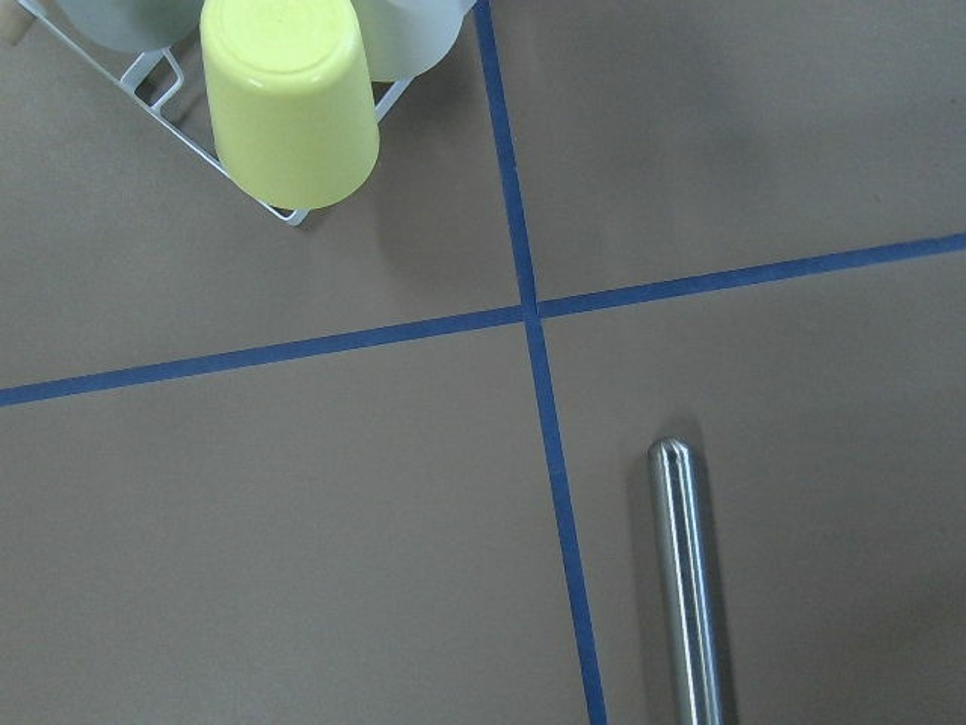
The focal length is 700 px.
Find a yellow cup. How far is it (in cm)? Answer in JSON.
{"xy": [287, 76], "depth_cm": 25.1}
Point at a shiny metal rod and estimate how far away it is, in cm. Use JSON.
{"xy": [672, 461], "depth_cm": 37.9}
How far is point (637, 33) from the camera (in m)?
0.41
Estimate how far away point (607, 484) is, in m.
0.40
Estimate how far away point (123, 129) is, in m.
0.41
